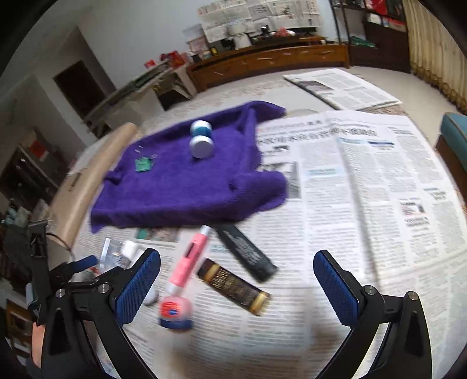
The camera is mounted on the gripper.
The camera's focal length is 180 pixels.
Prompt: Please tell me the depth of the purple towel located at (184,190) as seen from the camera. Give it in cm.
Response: 26.0 cm

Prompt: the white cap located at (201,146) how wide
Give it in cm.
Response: 3.7 cm

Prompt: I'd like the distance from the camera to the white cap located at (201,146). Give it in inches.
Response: 10.6 in

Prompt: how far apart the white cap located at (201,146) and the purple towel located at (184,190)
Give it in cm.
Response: 7.3 cm

